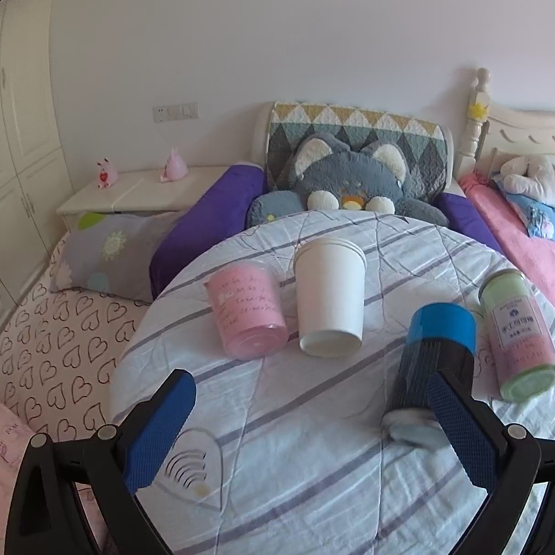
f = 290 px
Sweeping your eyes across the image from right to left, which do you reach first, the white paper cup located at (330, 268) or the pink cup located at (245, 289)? the white paper cup
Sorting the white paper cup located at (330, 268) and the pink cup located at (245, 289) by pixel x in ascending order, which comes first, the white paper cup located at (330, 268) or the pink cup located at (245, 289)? the pink cup
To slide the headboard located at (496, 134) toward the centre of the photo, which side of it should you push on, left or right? right
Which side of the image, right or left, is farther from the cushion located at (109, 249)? right
